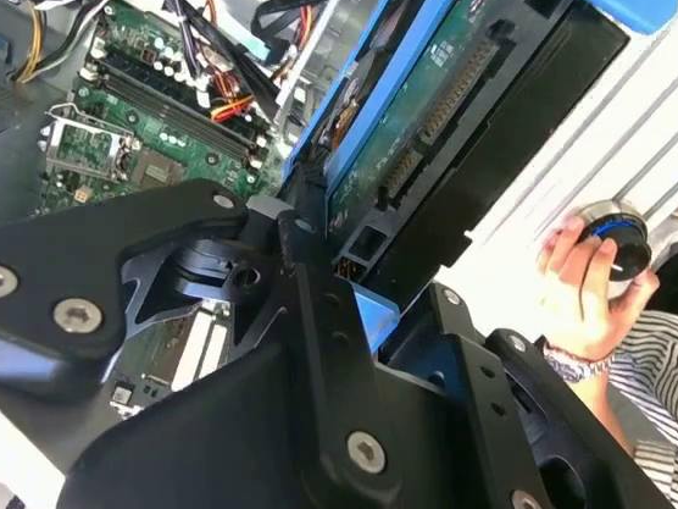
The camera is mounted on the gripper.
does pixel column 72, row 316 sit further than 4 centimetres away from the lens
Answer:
Yes.
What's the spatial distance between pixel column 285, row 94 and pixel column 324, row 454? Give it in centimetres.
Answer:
24.1 centimetres.
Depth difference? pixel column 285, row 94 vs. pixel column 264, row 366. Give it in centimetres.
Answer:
19.3 centimetres.
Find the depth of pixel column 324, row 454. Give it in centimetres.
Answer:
6.0 centimetres.
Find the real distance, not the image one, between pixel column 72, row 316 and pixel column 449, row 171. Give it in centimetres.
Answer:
8.2 centimetres.
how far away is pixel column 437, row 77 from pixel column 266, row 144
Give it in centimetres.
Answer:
31.9 centimetres.
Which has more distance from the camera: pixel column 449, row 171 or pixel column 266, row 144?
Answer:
Pixel column 266, row 144.
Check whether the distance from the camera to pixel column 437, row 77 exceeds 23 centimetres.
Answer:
No.
